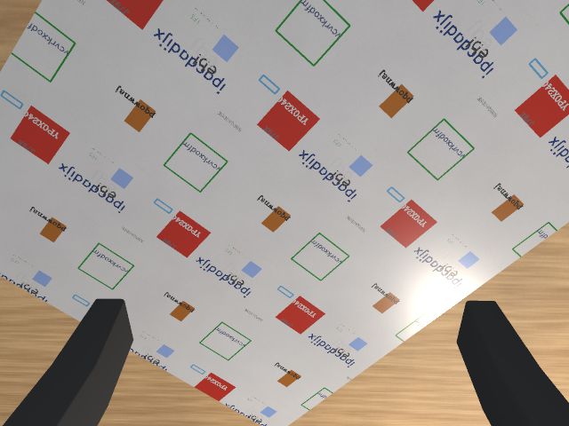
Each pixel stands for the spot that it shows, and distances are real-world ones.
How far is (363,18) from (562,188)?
10.8cm

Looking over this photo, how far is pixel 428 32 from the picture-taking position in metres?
0.171

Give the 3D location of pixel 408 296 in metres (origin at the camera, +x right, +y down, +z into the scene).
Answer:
(0.058, 0.039, 0.229)

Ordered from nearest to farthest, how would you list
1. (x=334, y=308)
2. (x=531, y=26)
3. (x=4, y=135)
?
(x=531, y=26), (x=4, y=135), (x=334, y=308)

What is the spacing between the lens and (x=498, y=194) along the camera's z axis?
20.2 centimetres

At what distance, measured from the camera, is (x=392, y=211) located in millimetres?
207

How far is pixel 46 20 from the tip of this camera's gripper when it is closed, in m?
0.138

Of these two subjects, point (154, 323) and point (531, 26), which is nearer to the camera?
point (531, 26)

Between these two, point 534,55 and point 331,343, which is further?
point 331,343

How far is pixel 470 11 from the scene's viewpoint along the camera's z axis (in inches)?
6.59

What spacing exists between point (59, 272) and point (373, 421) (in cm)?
18.4

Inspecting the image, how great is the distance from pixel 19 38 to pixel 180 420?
0.208 metres

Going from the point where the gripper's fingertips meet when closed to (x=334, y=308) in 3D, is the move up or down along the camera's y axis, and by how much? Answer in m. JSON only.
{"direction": "down", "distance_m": 0.020}

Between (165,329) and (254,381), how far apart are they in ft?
0.183

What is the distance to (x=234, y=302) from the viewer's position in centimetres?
23.2

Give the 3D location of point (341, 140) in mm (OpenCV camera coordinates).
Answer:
(22, -28, 191)

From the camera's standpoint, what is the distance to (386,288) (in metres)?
0.227

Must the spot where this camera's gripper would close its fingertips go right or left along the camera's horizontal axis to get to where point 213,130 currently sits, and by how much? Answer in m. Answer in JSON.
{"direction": "left", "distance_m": 0.030}

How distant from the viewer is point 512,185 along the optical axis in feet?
0.656

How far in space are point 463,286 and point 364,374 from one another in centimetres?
7.2

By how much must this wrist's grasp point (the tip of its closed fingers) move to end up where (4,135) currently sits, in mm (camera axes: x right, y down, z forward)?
(-112, -56, 79)

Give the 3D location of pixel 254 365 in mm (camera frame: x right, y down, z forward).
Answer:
(-15, 79, 253)

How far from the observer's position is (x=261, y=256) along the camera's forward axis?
0.718ft

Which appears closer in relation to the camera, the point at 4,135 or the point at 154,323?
the point at 4,135

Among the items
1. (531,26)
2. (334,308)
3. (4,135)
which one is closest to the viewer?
(531,26)

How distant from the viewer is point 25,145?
194 mm

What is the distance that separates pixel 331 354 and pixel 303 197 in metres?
0.091
